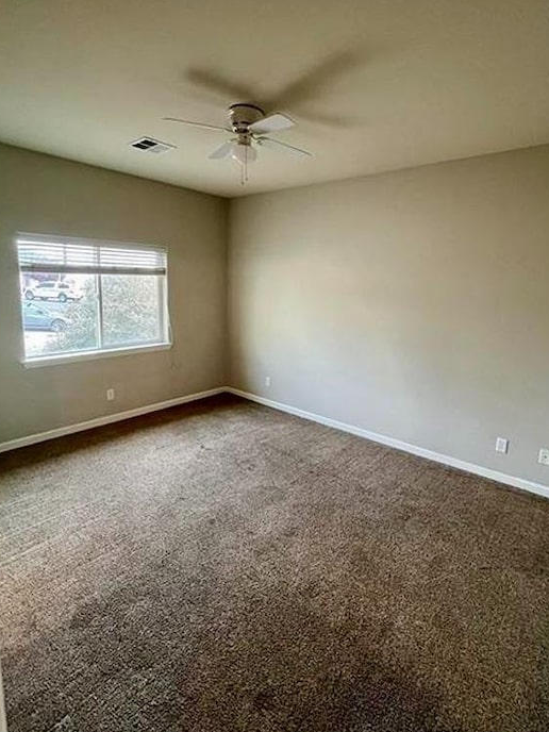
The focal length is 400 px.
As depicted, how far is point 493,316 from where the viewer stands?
122 inches

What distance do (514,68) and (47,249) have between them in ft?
12.4

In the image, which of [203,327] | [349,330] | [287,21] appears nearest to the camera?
[287,21]

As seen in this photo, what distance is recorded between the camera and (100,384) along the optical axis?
14.0ft

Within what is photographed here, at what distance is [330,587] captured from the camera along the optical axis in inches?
85.3

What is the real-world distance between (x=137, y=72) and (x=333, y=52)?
1.01 m

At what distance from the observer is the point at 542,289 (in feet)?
9.33

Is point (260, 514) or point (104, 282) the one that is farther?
point (104, 282)

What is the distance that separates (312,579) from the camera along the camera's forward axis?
222 centimetres

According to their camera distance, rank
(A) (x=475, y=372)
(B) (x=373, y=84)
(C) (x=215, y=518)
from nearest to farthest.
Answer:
(B) (x=373, y=84) → (C) (x=215, y=518) → (A) (x=475, y=372)

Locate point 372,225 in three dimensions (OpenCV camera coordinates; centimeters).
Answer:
(95, -137, 370)

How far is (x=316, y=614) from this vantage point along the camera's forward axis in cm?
200

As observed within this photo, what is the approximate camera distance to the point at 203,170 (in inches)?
147

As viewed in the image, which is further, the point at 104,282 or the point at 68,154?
the point at 104,282

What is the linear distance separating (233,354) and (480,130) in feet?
12.4

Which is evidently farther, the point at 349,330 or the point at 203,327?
the point at 203,327

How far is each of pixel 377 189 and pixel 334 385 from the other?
2029mm

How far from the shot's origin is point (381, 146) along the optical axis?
288 centimetres

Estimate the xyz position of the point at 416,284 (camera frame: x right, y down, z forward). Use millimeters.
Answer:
(1292, -747, 3506)

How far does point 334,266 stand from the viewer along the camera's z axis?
4066mm

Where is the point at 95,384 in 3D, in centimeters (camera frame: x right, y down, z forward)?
(-184, 17, 422)

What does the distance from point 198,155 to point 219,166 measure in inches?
12.5

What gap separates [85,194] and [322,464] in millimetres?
3359
